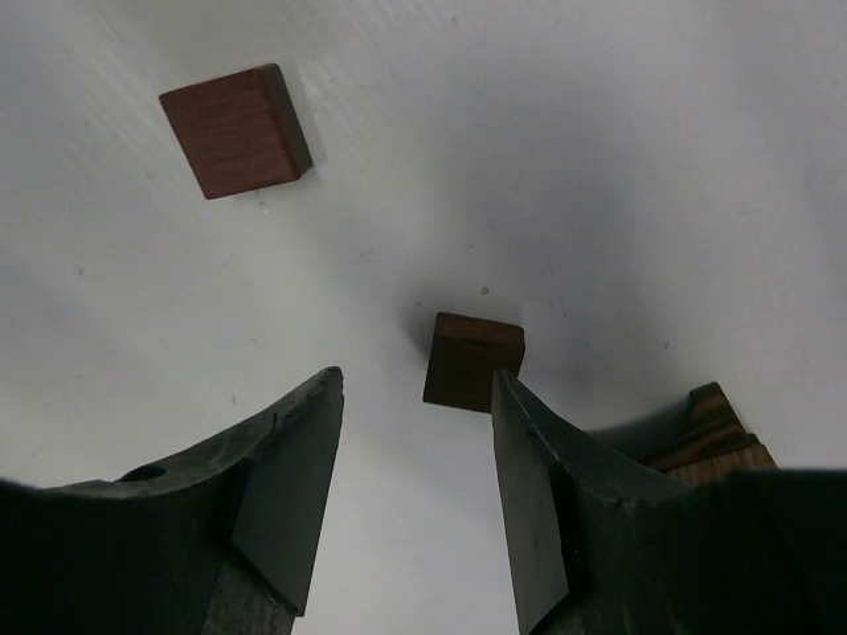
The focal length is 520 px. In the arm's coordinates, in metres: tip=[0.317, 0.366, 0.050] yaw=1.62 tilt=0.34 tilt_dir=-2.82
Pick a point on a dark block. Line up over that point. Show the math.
Dark block: at (471, 360)
Spot straight below the gripper: (426, 327)
Offset right in the image ≈ 0.016 m
Offset up in the image ≈ -0.008 m
Image right, in the arm's axes = (cos(yaw), sin(yaw)) = (cos(1.62), sin(1.62)) = (-0.049, 0.999)
Image up, in the arm's axes = (-sin(yaw), cos(yaw)) = (-0.999, -0.049)
Move = offset right × image right + offset up × image up = 0.016 × (-0.049, 0.999) + (-0.008) × (-0.999, -0.049) = (0.007, 0.016) m
Target = tip + move = (0.317, 0.366) + (0.007, 0.016) = (0.324, 0.382) m
Length of the move = √(0.007² + 0.016²) = 0.017 m
Already lined up (within 0.02 m)? 0.017 < 0.02, so yes
